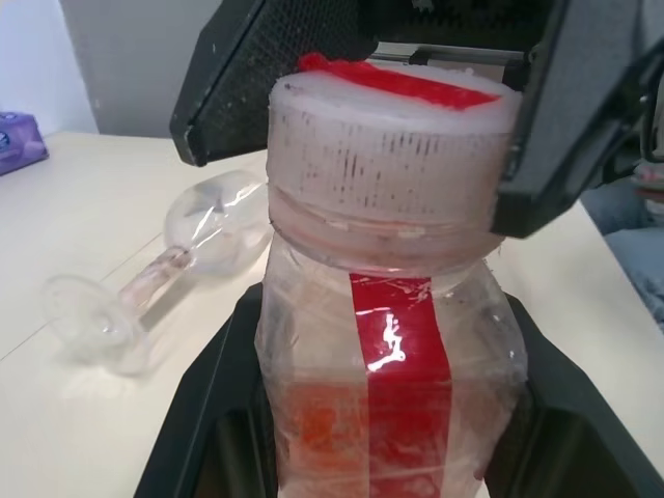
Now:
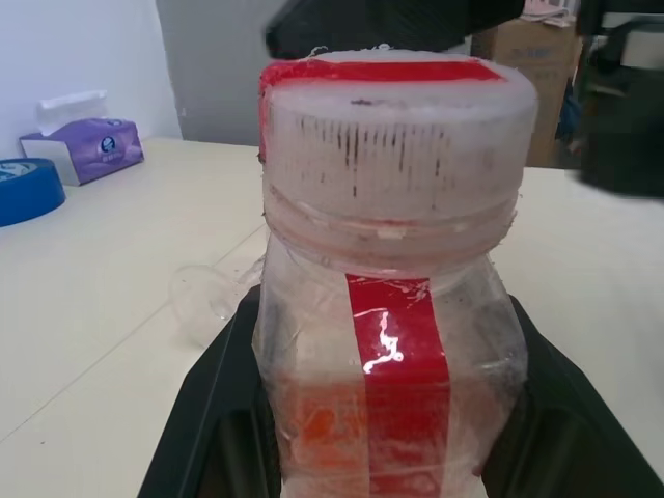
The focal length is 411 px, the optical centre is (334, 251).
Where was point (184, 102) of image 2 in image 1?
[96, 93]
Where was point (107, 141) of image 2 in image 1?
[0, 137]
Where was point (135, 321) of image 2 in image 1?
[13, 339]
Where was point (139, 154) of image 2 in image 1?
[42, 150]
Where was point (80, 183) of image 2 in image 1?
out of view
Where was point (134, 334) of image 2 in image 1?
[9, 355]
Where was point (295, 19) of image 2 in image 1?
moved
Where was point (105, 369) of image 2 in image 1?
out of view
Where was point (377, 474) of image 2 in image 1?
moved
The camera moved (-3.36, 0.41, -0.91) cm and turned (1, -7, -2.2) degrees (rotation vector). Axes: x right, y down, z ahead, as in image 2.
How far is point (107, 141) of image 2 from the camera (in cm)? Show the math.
Same point in image 1: (0, 137)
Lens distortion: too large to triangulate
Estimated depth ≈ 57.6 cm
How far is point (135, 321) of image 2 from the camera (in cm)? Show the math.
Same point in image 1: (13, 339)
Lens distortion: too large to triangulate
Estimated depth ≈ 29.2 cm
